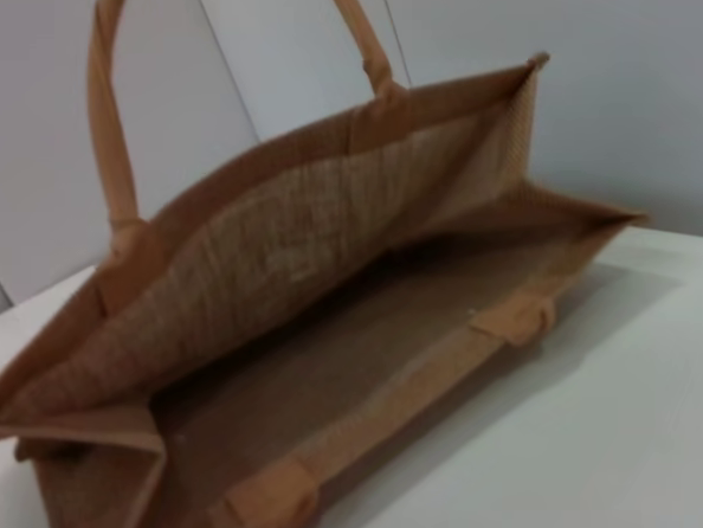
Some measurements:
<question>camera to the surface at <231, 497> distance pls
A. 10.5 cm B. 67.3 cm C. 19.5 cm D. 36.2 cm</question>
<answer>D.</answer>
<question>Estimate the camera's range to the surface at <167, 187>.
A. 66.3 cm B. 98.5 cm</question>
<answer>B.</answer>
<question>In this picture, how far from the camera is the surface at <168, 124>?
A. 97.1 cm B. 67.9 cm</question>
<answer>A.</answer>
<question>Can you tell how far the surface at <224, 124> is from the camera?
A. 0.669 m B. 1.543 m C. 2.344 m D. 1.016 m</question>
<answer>D.</answer>
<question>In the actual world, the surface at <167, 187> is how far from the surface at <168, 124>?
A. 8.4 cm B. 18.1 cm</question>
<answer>A.</answer>
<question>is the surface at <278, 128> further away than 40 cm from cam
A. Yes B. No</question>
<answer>A.</answer>
